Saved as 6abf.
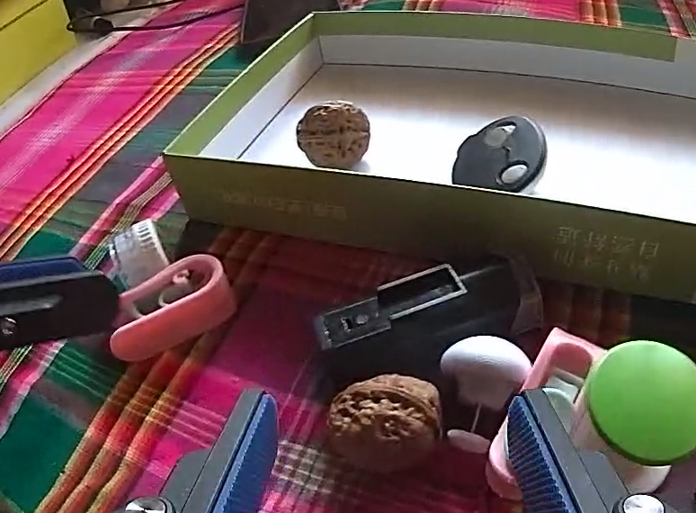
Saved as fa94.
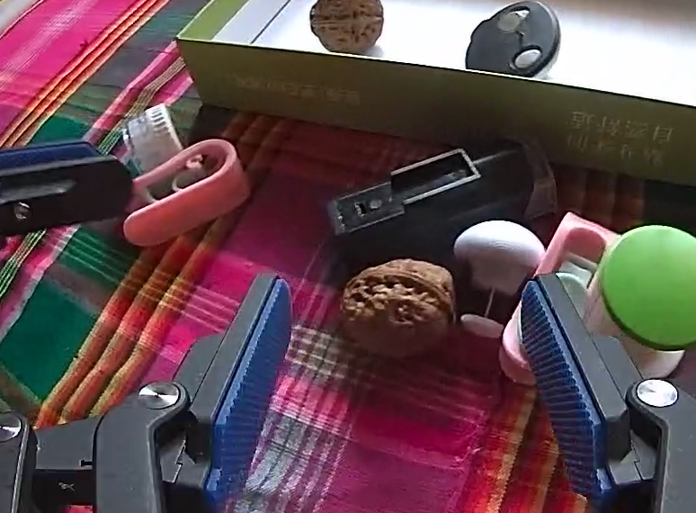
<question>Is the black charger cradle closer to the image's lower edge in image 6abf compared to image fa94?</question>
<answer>yes</answer>
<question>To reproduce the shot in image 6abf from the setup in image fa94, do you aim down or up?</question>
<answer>up</answer>
